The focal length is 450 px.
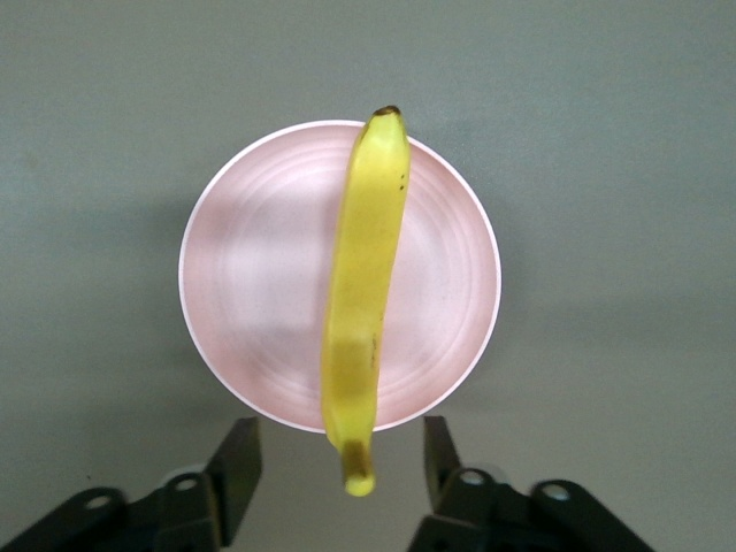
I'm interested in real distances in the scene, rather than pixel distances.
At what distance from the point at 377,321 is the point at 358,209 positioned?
0.210 ft

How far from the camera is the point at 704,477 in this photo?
33.0 cm

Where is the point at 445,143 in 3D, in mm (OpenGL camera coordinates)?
(48, 86, -283)

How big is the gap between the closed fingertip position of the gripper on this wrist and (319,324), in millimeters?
143

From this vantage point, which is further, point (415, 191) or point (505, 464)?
point (505, 464)

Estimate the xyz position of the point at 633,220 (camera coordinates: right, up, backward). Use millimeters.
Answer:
(174, 38, -292)

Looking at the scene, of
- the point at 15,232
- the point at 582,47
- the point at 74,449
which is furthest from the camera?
the point at 74,449

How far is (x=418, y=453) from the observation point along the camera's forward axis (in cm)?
32.8

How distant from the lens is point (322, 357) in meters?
0.255

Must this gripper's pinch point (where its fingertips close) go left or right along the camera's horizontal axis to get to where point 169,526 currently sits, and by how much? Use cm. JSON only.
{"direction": "left", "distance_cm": 3.2}

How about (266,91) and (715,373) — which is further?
(715,373)

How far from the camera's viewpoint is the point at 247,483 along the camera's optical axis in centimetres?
14.1

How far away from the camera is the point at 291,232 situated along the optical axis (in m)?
0.290

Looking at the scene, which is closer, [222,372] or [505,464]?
[222,372]

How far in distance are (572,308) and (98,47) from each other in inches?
13.78

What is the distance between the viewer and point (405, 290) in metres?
0.297

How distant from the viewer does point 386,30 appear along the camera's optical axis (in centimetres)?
27.0

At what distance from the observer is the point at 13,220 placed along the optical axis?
0.295 metres

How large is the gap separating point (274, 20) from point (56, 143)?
0.161m

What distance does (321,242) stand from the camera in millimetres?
291

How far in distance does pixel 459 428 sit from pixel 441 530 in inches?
9.79

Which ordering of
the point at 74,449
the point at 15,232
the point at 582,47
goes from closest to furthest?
the point at 582,47 → the point at 15,232 → the point at 74,449

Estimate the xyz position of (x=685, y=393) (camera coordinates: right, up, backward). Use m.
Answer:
(0.227, -0.084, -0.317)

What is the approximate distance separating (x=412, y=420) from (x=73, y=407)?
9.76 inches

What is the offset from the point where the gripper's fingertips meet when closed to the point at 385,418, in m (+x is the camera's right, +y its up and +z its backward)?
(0.021, -0.035, -0.137)

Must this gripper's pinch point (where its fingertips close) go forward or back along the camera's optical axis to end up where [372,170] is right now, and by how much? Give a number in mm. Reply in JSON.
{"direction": "forward", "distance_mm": 72}

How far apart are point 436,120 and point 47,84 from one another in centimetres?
24.6
